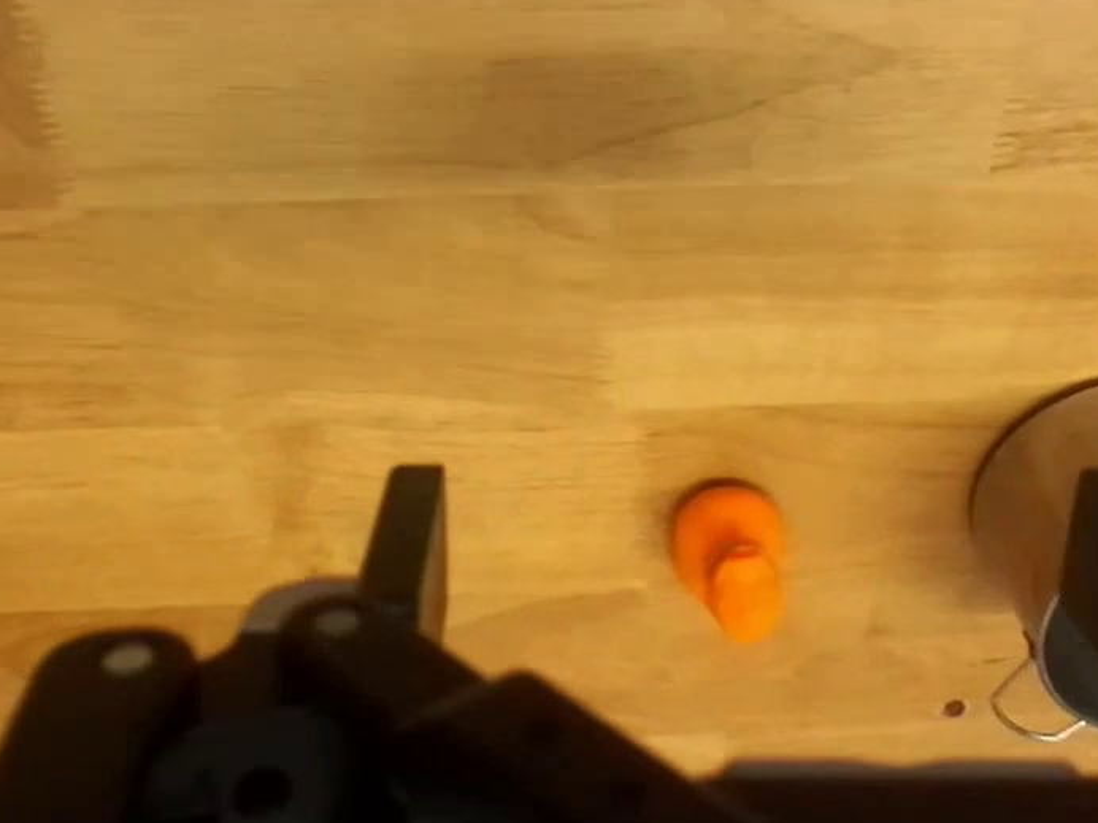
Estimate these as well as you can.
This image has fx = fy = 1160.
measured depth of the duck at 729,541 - 37.3 centimeters.
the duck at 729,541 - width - 3.8 centimeters.
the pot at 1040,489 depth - 35.1 centimeters.
